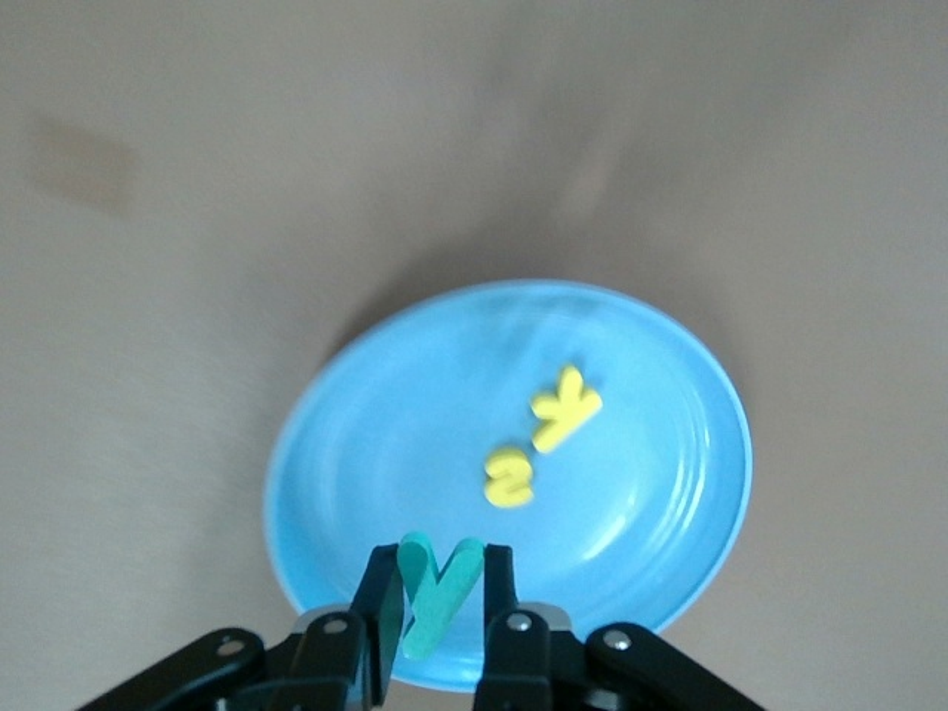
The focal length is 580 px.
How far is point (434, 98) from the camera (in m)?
0.190
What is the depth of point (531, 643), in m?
0.110
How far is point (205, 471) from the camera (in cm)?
23.0
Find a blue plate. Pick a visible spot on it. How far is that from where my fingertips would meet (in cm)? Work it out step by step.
Where the fingertips would meet: pixel (442, 579), depth ≈ 16.4 cm
Blue plate: pixel (627, 529), depth ≈ 26.5 cm
Forward = object depth - fingertip depth = 26.5 - 16.4 = 10.1 cm
Right of the fingertips ≈ 7.9 cm
Down from the fingertips ≈ 1.5 cm
Distance = sqrt(forward^2 + right^2 + down^2) = sqrt(10.1^2 + 7.9^2 + 1.5^2) = 12.9 cm
